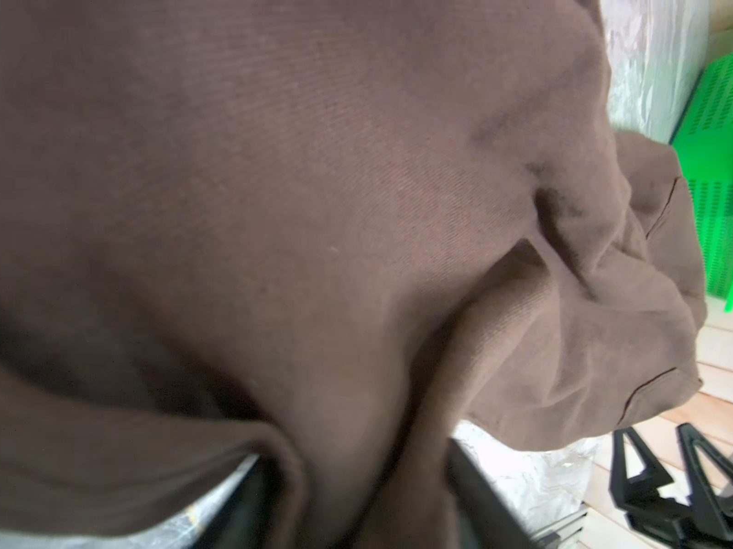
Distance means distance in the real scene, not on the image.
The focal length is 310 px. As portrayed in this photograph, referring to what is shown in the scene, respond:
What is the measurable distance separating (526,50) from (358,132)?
54 mm

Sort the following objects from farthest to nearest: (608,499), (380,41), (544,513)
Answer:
(608,499)
(544,513)
(380,41)

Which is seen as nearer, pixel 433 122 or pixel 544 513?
pixel 433 122

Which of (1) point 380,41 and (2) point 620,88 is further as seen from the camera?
(2) point 620,88

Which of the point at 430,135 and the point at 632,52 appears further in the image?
the point at 632,52

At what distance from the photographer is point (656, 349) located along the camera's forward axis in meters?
0.274

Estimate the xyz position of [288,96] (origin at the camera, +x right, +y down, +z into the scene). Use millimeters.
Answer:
(-16, -34, 63)

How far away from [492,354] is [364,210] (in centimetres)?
6.9

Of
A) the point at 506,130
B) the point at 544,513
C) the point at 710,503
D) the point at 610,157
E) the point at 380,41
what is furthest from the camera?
the point at 544,513

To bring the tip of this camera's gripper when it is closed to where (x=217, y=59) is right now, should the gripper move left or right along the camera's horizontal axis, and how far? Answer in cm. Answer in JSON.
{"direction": "left", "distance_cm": 2.4}

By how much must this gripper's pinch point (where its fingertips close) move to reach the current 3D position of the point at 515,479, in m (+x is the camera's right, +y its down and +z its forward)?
(0.161, 0.150, 0.232)

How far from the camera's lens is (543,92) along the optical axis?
96 millimetres

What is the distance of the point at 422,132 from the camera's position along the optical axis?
0.276ft

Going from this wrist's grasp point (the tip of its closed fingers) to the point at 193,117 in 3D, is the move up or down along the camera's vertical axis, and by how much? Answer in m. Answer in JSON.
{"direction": "up", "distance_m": 0.081}

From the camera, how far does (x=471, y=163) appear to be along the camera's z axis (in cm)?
10.0

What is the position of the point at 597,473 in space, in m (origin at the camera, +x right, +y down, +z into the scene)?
(0.481, 0.389, 0.645)

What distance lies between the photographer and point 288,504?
0.070 m

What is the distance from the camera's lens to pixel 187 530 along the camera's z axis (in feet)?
0.359

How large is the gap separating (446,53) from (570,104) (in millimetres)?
51

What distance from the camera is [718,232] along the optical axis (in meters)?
0.455

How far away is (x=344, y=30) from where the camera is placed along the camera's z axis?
0.214 feet

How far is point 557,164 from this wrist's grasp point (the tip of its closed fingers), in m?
0.115

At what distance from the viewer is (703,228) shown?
18.35 inches

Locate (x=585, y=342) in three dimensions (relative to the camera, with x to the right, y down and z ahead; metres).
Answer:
(0.166, 0.049, 0.237)

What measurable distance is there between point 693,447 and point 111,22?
45.6 cm

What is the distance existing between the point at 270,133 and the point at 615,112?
0.356 metres
